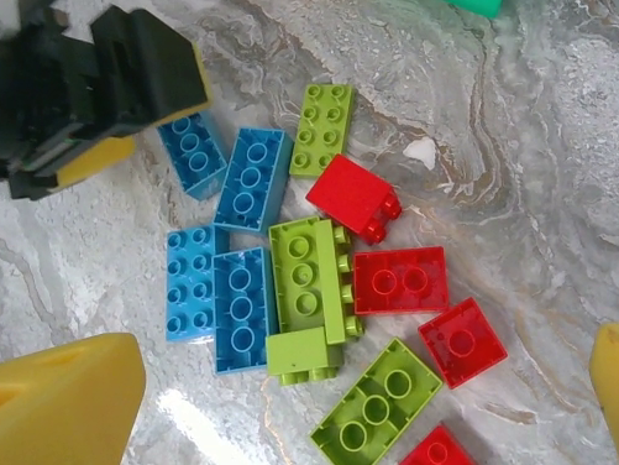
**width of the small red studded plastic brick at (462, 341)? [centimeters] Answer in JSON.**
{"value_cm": 3.1}

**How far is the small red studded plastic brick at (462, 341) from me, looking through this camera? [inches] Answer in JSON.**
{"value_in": 9.2}

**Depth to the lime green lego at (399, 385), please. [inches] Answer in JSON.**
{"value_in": 9.3}

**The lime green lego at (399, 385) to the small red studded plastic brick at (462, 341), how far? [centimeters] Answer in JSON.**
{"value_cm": 3.8}

